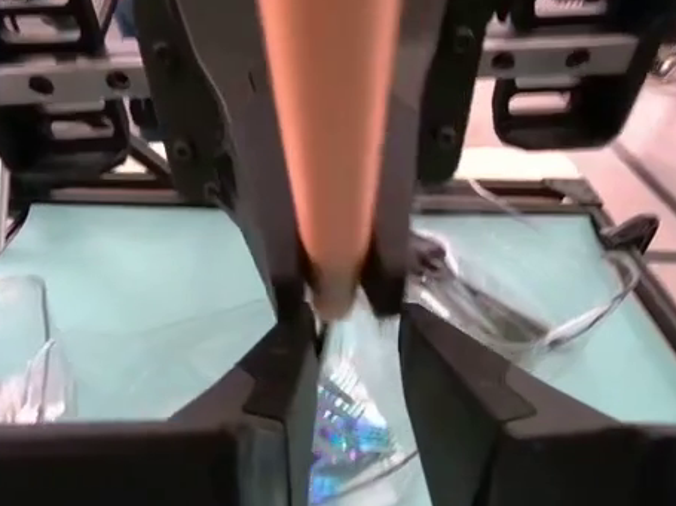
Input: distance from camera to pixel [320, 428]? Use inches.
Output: 15.6 inches
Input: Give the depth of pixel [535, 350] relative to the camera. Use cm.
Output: 46.7 centimetres
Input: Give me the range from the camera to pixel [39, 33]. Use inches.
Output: 5.0 inches
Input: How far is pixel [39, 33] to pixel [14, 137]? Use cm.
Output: 2.9 centimetres
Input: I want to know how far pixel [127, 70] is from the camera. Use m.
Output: 0.126 metres
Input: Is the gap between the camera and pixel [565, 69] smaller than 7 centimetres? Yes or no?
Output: no
